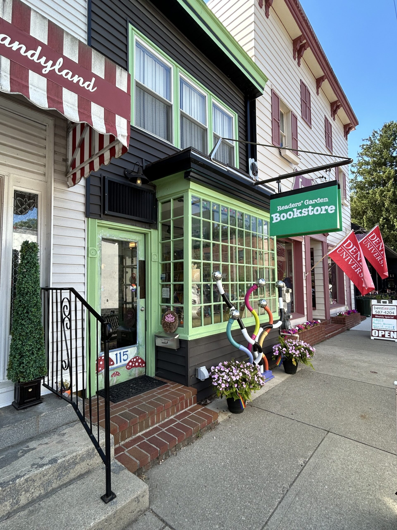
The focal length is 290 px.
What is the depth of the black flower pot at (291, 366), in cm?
530.9
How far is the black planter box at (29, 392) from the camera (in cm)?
282.6
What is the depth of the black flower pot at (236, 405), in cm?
371.3
